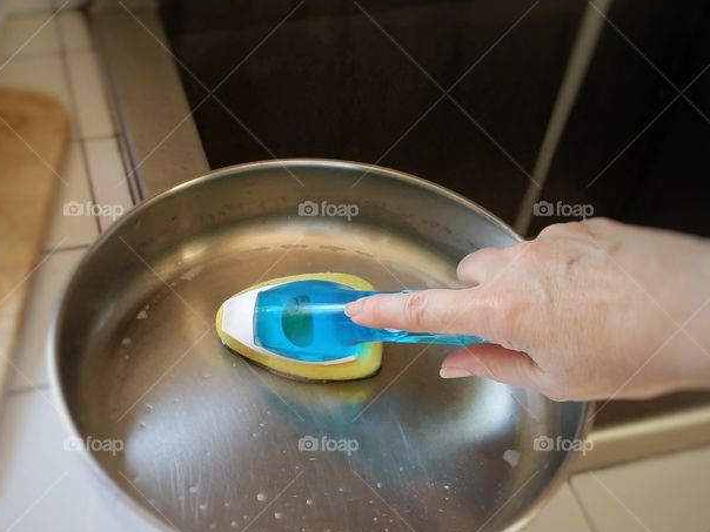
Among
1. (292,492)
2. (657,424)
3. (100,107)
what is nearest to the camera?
(292,492)

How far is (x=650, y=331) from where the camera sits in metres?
0.48

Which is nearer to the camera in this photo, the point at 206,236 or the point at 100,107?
the point at 206,236

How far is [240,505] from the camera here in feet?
1.76

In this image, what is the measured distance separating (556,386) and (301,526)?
17 cm

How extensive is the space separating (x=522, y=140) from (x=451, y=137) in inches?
2.8

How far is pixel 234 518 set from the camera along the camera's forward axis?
1.74ft

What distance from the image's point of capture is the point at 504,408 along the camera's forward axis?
0.61m

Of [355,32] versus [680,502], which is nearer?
[680,502]

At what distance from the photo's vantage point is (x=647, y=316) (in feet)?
1.58

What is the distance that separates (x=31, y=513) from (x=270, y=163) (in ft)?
0.95

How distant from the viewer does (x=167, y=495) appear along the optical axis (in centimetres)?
53

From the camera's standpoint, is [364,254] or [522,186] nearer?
[364,254]

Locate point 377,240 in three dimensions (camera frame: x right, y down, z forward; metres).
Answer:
(0.02, -0.02, 0.68)

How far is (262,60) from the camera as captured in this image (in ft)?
2.70

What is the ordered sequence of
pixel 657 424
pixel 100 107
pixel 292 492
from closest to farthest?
pixel 292 492 < pixel 657 424 < pixel 100 107

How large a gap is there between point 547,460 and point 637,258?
155 mm

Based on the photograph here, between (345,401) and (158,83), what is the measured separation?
0.33 meters

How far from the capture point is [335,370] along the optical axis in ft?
1.96

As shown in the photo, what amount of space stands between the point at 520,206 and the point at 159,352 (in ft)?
1.24

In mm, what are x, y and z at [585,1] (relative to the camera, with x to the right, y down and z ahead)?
(230, -265, 899)

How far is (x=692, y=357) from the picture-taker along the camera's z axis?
1.56ft

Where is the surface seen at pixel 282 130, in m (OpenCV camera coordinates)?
(-0.07, -0.12, 0.80)
